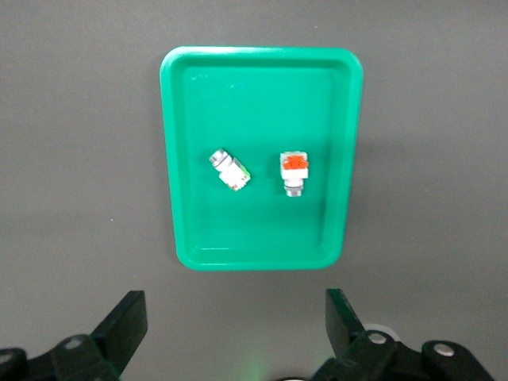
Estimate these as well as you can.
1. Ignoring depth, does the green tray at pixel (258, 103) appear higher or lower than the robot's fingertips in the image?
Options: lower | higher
higher
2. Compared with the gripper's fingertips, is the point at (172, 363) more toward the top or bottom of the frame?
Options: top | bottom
bottom
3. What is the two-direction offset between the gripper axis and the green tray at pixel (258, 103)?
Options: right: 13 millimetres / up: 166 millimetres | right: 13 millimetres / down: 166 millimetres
right: 13 millimetres / up: 166 millimetres
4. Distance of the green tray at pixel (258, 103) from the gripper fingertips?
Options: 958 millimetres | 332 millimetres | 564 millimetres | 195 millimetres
332 millimetres
